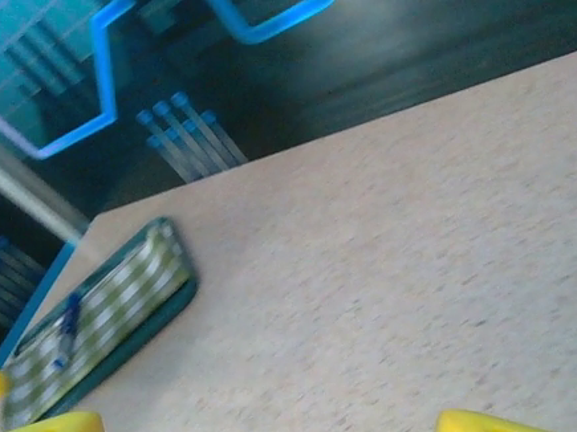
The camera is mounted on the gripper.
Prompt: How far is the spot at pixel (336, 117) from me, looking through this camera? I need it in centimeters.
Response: ~62.8 cm

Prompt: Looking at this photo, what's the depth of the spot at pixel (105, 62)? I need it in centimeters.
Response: ~66.5 cm

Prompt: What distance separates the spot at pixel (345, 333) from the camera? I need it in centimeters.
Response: ~42.3 cm

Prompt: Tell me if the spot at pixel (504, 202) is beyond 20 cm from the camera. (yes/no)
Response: yes

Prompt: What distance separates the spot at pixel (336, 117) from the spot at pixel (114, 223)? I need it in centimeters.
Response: ~44.2 cm

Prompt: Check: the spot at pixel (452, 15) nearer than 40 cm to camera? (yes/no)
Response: no

